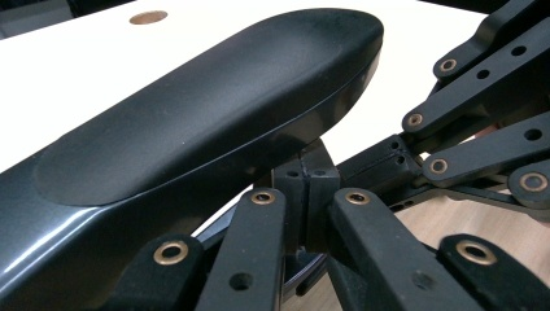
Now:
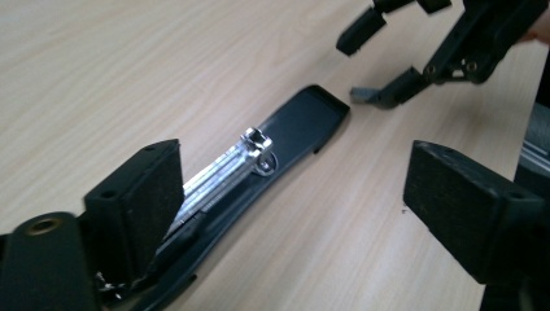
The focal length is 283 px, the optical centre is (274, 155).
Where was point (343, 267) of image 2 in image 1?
out of view
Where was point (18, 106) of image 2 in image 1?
out of view
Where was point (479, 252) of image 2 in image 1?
on the gripper
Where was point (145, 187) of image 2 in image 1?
on the gripper
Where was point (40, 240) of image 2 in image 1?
on the gripper
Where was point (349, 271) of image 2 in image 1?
out of view
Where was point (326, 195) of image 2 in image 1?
out of view
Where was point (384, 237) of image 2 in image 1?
out of view
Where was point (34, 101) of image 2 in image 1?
out of view
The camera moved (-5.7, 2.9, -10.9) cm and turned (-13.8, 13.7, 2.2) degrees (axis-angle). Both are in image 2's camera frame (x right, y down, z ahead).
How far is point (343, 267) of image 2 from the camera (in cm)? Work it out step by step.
Match in image 1: out of view, so can't triangulate
Estimated depth ~ 19.5 cm
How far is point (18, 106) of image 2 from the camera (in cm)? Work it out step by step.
Match in image 1: out of view, so can't triangulate
Estimated depth ~ 22.8 cm
